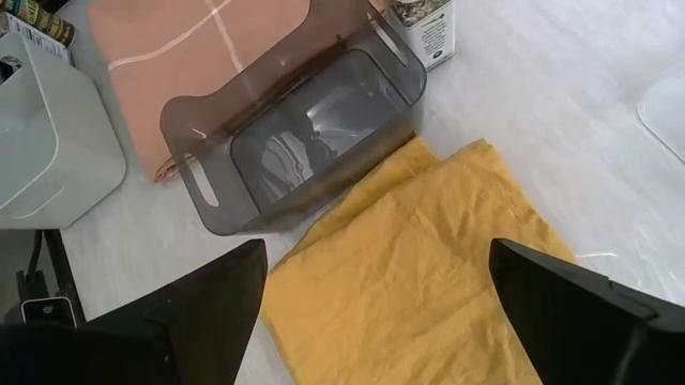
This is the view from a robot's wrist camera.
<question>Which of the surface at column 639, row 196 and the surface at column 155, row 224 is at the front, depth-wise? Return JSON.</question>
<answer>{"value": "surface at column 639, row 196"}</answer>
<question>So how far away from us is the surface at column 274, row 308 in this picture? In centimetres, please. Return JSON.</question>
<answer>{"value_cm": 28.9}</answer>
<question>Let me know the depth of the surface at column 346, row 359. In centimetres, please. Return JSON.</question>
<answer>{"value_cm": 28.1}</answer>
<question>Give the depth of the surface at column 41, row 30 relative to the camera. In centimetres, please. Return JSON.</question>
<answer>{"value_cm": 43.9}</answer>
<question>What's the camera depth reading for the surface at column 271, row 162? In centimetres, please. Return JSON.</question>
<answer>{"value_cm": 34.7}</answer>
